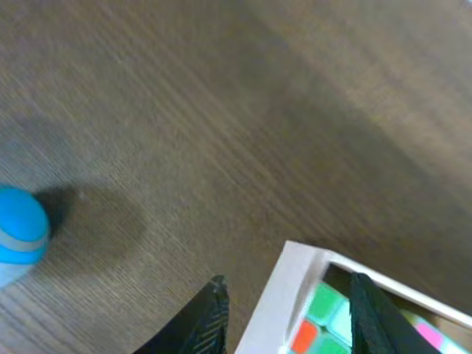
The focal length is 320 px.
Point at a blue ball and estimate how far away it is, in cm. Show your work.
Location: (9, 224)
Opposite edges: (8, 186), (8, 283)
Apparent size = 283 - 186 = 97 px
Real size ≈ 5.2 cm
Distance = focal length · real size / apparent size = 320 · 5.2 / 97 = 17.2 cm
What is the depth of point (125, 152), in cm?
21.7
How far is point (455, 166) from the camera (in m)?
0.24
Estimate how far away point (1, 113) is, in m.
0.21
